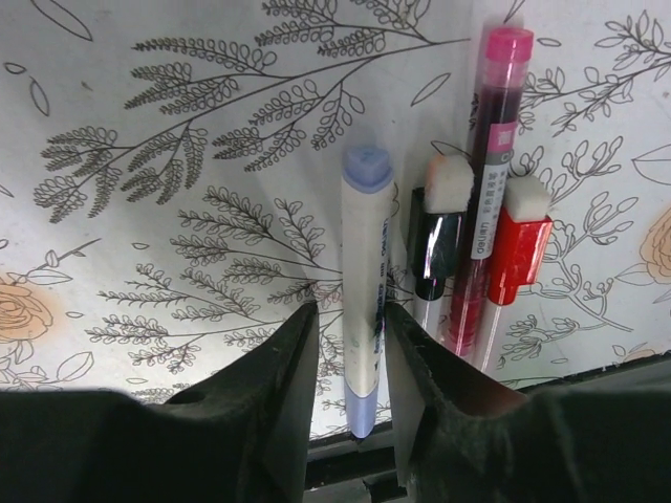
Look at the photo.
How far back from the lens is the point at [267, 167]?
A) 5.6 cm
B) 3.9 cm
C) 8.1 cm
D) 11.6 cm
D)

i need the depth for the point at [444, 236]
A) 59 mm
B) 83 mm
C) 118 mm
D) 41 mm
C)

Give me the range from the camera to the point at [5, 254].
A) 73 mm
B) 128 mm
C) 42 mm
B)

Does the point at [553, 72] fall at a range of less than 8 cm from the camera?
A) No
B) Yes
A)

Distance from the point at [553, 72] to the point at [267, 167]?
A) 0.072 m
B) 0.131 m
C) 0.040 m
A)

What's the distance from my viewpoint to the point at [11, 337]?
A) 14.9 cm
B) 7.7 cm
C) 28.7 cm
A)

